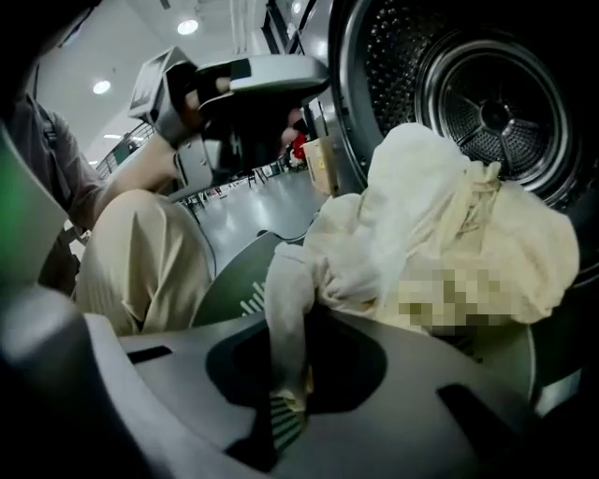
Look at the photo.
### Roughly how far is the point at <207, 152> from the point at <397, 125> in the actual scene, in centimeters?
57

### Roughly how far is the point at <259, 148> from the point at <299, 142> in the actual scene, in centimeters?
314

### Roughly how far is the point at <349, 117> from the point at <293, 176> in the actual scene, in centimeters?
271

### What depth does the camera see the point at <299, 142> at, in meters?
2.64

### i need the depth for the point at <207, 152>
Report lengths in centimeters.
10

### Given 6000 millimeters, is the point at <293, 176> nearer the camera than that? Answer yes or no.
yes

